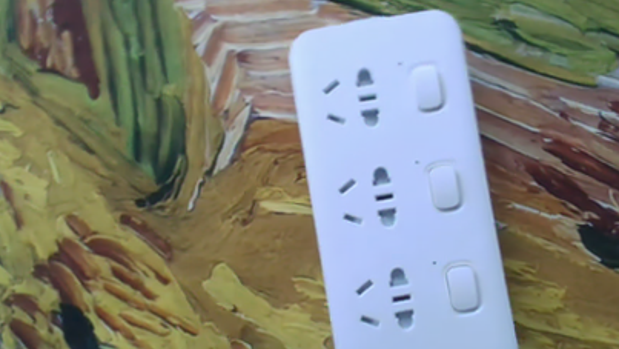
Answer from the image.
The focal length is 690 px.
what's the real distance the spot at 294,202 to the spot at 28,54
Just about 135 mm.
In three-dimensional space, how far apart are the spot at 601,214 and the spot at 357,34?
I'd say 133 mm.
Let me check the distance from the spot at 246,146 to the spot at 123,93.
Somewhere around 60 mm.
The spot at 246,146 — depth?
About 313 mm from the camera.
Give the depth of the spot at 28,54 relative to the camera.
About 327 mm.
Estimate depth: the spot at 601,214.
Looks like 297 mm.
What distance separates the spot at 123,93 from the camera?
About 322 mm from the camera.
